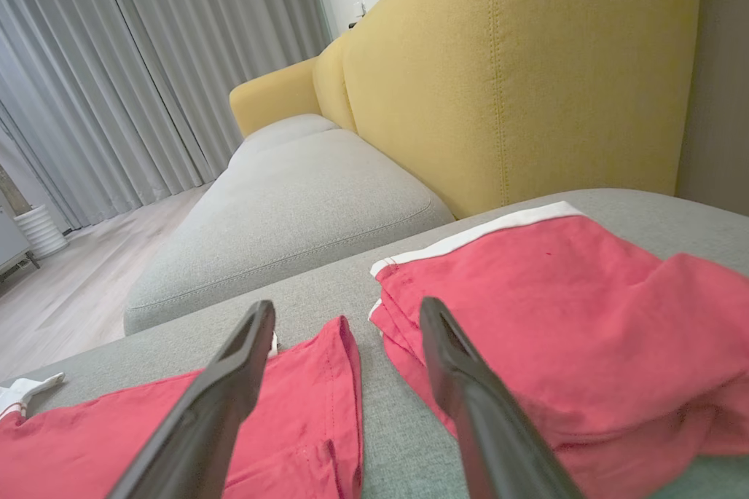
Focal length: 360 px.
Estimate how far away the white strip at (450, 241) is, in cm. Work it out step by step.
Actual size ≈ 14.2 cm
Opposite edges: (372, 265), (572, 206)
Apparent size = √((572 − 372)² + (265 − 206)²) = 209 px
Distance = focal length × actual size ÷ apparent size = 360 × 14.2 ÷ 209 = 24.5 cm
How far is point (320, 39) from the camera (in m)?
3.10
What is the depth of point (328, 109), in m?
1.99
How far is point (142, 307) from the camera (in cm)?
54.1
